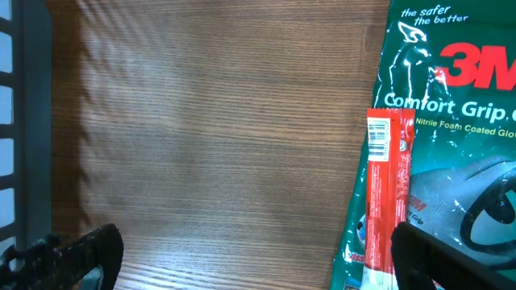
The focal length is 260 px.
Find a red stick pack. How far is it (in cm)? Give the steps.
Position in the image: (389, 121)
Endpoints: (367, 198), (408, 199)
Size in the image = √((408 − 367)² + (199 − 198)²) = 41 px
Actual size ≈ 2.8 cm
Depth = focal length × actual size ÷ size in the image = 260 × 2.8 ÷ 41 = 17.8 cm
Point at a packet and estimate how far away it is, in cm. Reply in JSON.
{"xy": [447, 69], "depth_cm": 18.1}
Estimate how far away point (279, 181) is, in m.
0.220
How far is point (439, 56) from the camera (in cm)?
18.3
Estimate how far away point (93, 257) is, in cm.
7.7
